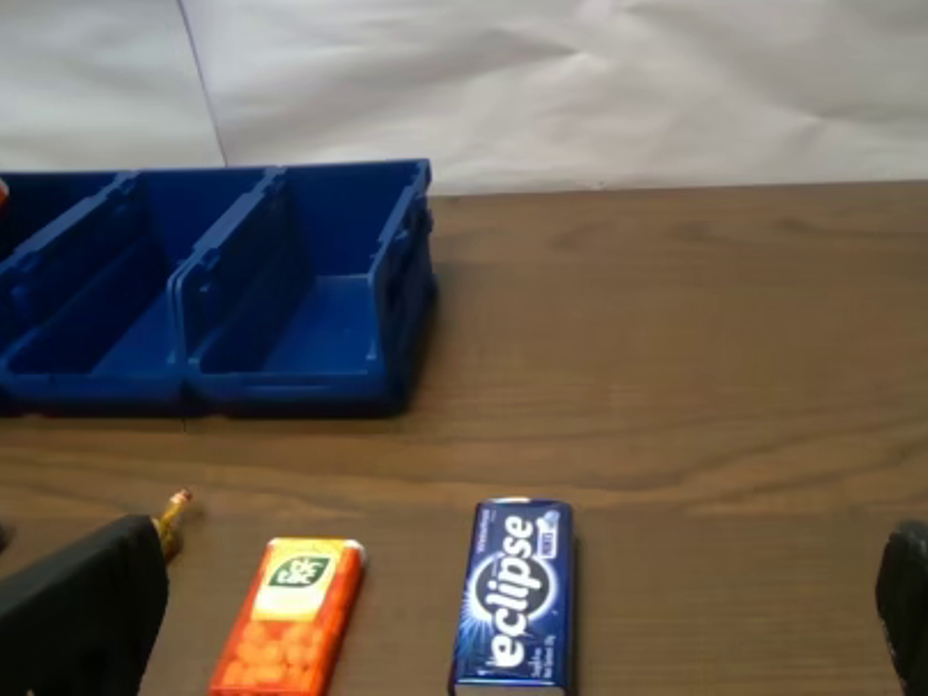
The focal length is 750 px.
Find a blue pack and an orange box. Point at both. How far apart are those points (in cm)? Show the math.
Blue pack: pixel (515, 637), depth ≈ 24.6 cm
Orange box: pixel (281, 653), depth ≈ 25.4 cm
Difference in the image plane ≈ 8.0 cm
Depth difference = 25.4 − 24.6 = 0.8 cm
Distance = √(difference in the image plane² + depth difference²) = √(8.0² + 0.8²) = 8.0 cm
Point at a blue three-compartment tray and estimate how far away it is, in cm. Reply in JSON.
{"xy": [214, 290], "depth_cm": 37.8}
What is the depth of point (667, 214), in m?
0.569
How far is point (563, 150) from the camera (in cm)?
59.0
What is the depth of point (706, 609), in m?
0.278
